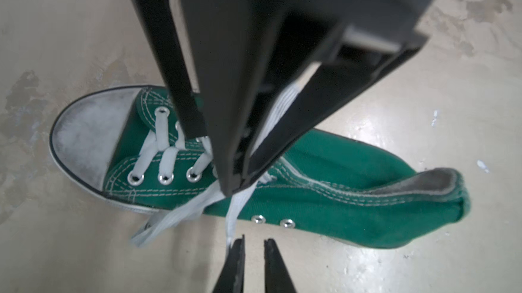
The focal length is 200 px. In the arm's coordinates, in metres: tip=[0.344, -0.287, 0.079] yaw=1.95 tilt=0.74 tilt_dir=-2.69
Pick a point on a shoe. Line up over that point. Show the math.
Shoe: pixel (336, 174)
Going straight down, the gripper lands at: (258, 229)
Gap right in the image ≈ 0.052 m
Gap up in the image ≈ 0.035 m
Image right, in the arm's axes = (cos(yaw), sin(yaw)) = (cos(1.95), sin(1.95)) = (-0.370, 0.929)
Image up, in the arm's axes = (-sin(yaw), cos(yaw)) = (-0.929, -0.370)
Move = gap right × image right + gap up × image up = 0.052 × (-0.370, 0.929) + 0.035 × (-0.929, -0.370) = (-0.052, 0.035) m
Goal = tip + move = (0.344, -0.287) + (-0.052, 0.035) = (0.292, -0.252) m
Distance to move = √((-0.052)² + 0.035²) = 0.063 m
Lined up before moving (within 0.02 m)? 0.063 ≥ 0.02, so no
